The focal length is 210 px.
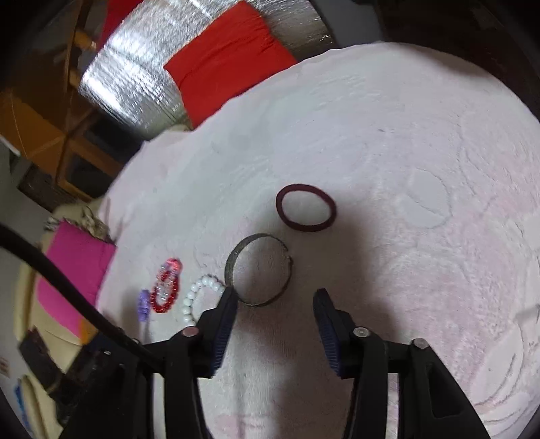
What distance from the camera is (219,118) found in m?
0.402

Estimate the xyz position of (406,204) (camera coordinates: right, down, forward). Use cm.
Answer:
(9.7, -2.4, 12.8)

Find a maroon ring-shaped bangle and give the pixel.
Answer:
[305, 213]

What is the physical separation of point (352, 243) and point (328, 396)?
0.108 meters

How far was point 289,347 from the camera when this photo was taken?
13.2cm

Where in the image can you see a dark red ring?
[285, 216]

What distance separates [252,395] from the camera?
0.126 meters

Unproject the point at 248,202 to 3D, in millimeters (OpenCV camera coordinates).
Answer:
(-25, -36, 212)

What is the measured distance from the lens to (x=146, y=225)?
382 millimetres

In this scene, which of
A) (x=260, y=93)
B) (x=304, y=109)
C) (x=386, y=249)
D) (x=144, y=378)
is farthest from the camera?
(x=260, y=93)

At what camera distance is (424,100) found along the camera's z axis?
14.4 cm

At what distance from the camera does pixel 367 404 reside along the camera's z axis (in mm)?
41

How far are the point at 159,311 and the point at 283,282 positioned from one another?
0.184 m

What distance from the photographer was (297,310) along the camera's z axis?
0.142 metres

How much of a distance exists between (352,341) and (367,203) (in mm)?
107

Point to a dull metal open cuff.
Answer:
[259,270]

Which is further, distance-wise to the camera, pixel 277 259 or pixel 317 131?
pixel 317 131

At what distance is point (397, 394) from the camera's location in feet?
0.263

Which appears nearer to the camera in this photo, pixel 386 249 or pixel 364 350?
pixel 364 350

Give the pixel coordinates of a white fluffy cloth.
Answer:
(405, 152)

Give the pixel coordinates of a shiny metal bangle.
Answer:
[230, 266]

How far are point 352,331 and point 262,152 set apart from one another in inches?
8.73
